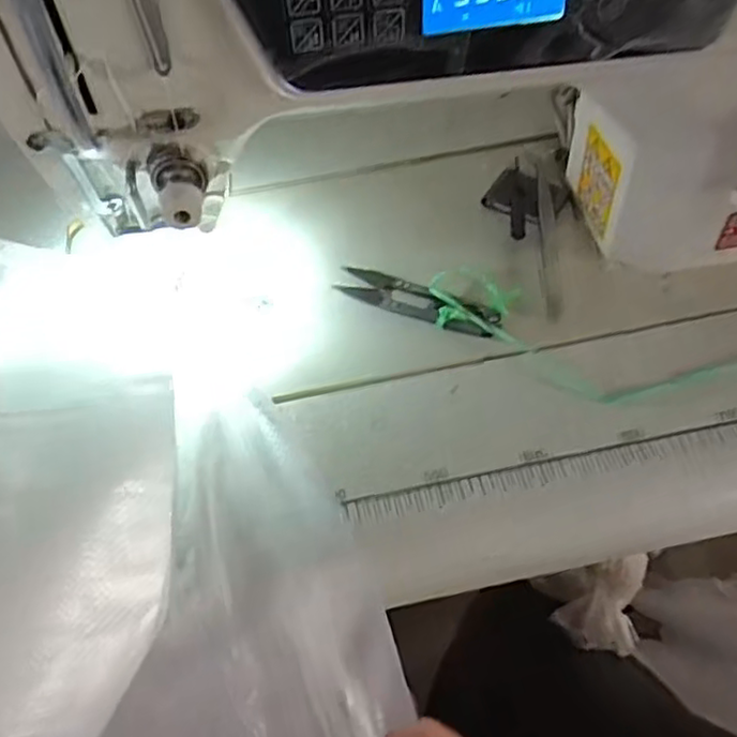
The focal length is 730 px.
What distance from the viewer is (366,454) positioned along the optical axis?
361mm

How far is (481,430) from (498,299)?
86mm

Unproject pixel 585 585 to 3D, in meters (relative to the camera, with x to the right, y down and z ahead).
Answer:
(0.149, 0.149, 0.504)

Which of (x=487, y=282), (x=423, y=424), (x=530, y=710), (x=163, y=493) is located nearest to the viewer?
(x=163, y=493)

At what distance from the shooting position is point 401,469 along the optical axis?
35.5 cm

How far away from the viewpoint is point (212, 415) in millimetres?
368

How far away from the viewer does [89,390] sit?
1.153 ft

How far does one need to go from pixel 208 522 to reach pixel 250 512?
0.76 inches

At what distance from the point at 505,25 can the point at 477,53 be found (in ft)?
0.05

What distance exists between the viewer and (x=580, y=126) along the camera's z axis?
0.43 meters

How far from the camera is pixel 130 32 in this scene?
0.897ft

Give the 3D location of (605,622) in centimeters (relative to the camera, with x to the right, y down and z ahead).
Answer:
(16.2, 17.3, 50.0)

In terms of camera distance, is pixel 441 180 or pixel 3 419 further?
pixel 441 180

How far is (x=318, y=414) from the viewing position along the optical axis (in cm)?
37.5

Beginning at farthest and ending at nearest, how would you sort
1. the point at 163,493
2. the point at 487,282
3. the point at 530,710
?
the point at 530,710 > the point at 487,282 > the point at 163,493

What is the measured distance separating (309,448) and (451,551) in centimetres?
8.5

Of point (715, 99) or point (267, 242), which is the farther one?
point (267, 242)

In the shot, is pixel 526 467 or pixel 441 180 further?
pixel 441 180

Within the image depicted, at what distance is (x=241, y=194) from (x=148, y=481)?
23.0cm

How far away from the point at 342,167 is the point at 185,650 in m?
0.33

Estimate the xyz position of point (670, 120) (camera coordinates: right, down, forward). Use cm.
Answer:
(14.2, -11.6, 34.5)

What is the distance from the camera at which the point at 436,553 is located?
0.34 metres

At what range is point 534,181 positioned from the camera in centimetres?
45.6
